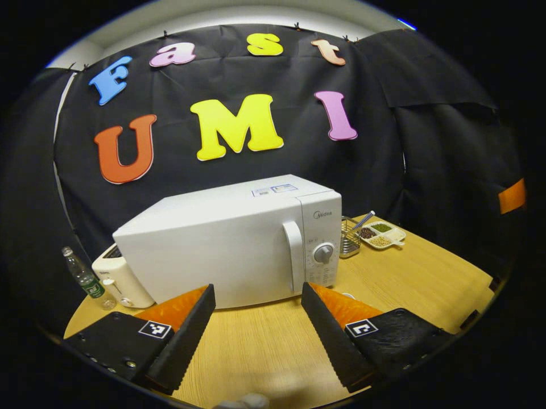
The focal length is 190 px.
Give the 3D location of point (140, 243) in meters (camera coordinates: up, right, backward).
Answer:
(-0.070, -0.210, -0.226)

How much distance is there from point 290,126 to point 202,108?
1.243 feet

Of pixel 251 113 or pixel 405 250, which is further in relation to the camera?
pixel 251 113

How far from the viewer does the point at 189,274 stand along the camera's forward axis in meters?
0.262

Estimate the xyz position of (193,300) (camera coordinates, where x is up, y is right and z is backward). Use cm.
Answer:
(-8.0, -5.7, -10.6)

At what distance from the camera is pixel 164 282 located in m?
0.256

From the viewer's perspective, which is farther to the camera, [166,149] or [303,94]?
[303,94]

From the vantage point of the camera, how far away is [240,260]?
27.3 centimetres

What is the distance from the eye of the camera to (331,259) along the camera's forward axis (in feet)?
1.038

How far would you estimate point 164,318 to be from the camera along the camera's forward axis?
0.243ft

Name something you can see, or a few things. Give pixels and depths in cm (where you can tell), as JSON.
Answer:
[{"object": "metal wire holder", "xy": [350, 239]}, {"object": "white microwave", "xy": [235, 243], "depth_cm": 26.2}, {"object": "cream toaster", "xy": [120, 278], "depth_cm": 25.7}, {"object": "plastic bottle", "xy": [84, 278]}, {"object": "wooden table", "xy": [263, 347]}]

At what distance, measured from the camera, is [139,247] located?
0.745ft

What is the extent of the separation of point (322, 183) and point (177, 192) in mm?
607

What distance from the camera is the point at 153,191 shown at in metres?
0.595

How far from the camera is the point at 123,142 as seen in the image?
0.504m

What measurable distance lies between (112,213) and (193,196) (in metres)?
0.483

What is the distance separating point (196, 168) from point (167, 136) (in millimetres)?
195
